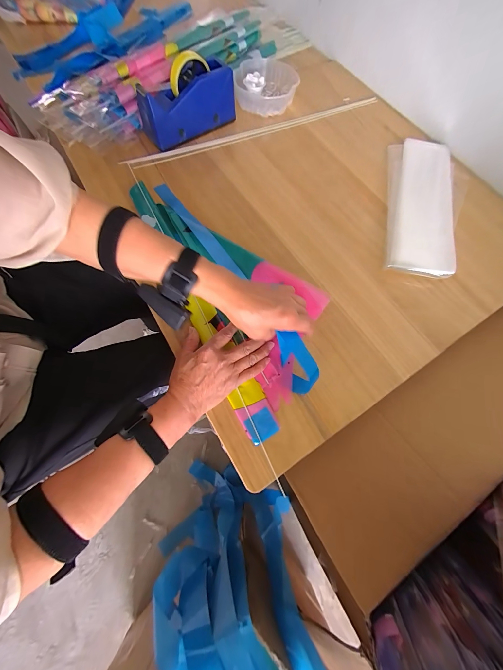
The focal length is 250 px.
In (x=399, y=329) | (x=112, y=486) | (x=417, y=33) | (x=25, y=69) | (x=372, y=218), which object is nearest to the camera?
(x=112, y=486)

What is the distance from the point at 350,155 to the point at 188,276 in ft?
1.79

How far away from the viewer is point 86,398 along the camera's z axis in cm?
41.0

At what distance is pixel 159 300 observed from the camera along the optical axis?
1.035 feet

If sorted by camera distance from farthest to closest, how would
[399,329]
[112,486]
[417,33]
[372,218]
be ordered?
[417,33] → [372,218] → [399,329] → [112,486]

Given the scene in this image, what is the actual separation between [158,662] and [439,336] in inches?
25.23

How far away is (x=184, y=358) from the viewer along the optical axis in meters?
0.35

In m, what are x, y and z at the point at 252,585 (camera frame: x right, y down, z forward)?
(0.004, 0.421, 0.435)

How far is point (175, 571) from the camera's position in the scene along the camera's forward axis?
48.8cm

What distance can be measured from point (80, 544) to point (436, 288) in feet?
2.01

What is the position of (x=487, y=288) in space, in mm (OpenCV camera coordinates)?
(446, -89, 452)

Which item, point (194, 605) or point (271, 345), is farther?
point (194, 605)

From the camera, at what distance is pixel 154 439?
0.30 metres

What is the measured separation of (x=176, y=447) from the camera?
2.767ft

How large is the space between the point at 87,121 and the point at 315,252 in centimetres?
55.0

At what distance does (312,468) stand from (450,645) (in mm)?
202

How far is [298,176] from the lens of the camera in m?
0.52

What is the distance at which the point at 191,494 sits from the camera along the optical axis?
780 millimetres

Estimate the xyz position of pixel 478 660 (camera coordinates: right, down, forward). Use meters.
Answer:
(0.202, 0.287, 0.226)

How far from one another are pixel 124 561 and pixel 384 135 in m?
1.32

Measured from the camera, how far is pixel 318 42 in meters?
0.78

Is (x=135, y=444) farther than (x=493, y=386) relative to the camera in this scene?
No
